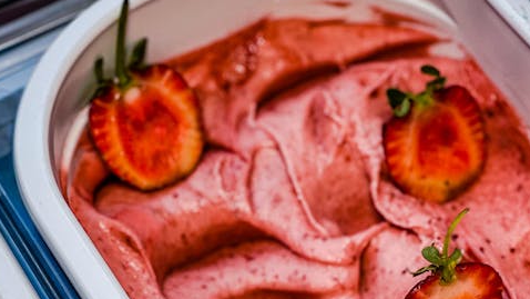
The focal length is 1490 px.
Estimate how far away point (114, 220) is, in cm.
38.1
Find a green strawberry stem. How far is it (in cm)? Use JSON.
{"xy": [121, 58], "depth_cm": 39.1}
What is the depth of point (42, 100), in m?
0.377
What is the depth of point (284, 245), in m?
0.395
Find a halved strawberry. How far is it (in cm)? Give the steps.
Pixel: (144, 119)
Endpoints: (124, 1), (166, 183)
Apparent size = sqrt((166 - 124)^2 + (183 - 1)^2) = 187 px
Actual size ≈ 5.0 cm
Depth = focal length * actual size / apparent size = 1490 * 5.0 / 187 = 39.8 cm
